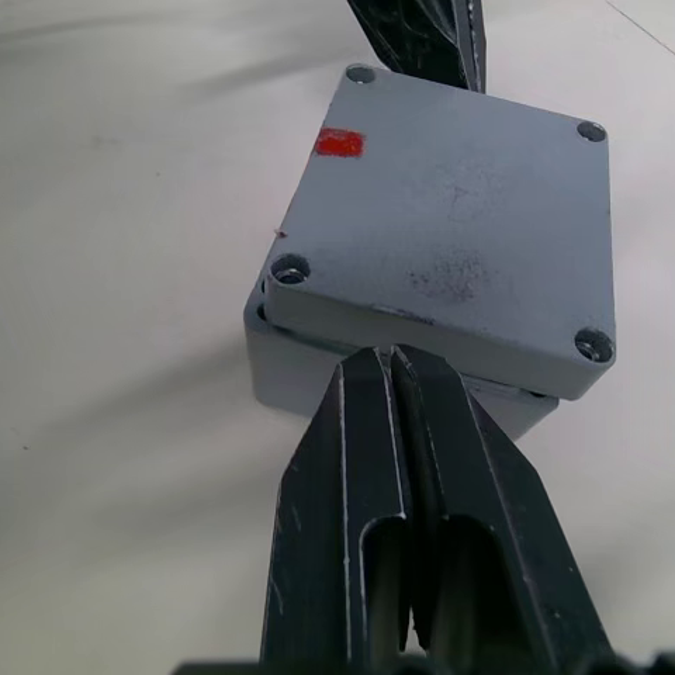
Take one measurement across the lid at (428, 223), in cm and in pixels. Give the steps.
True size ≈ 6.7 cm
Edge pixels: (297, 191), (611, 268)
Size in pixels = √((611 - 297)² + (268 - 191)²) = 323 px
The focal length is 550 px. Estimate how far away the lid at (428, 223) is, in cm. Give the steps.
Depth = focal length · true size / size in pixels = 550 · 6.7 / 323 = 11.4 cm
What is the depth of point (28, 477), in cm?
13.1
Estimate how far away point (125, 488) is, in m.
0.132
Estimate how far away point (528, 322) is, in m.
0.104
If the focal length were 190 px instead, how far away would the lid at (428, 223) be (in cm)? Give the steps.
Depth = focal length · true size / size in pixels = 190 · 6.7 / 323 = 3.9 cm
